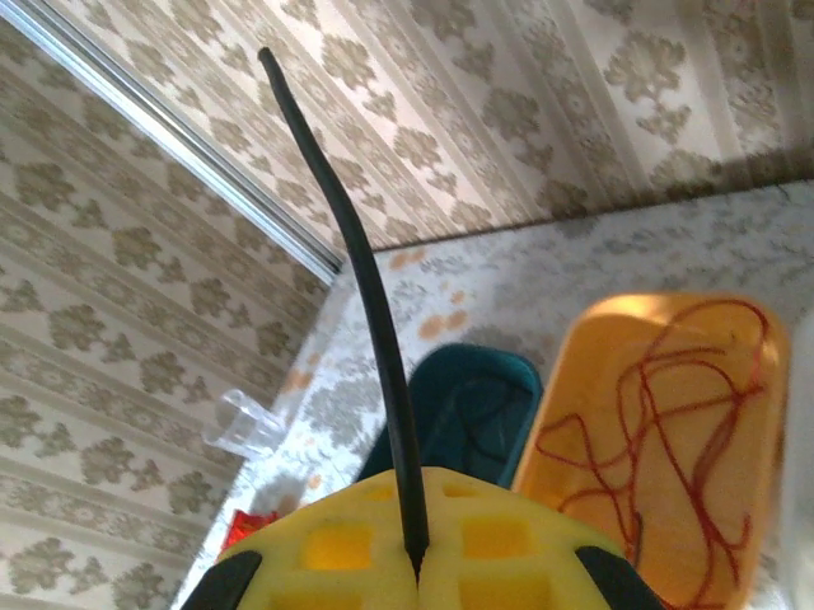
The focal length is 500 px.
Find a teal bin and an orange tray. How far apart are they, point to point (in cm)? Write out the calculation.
Teal bin: at (476, 394), depth ~ 55.1 cm
Orange tray: at (682, 371), depth ~ 42.7 cm
Gap in the image plane ~ 16.8 cm
Depth gap = 55.1 - 42.7 = 12.4 cm
Total distance = sqrt(gap in the image plane**2 + depth gap**2) = sqrt(16.8**2 + 12.4**2) = 20.9 cm
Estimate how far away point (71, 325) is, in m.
0.677
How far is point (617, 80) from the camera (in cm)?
46.3
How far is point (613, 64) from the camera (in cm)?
45.2
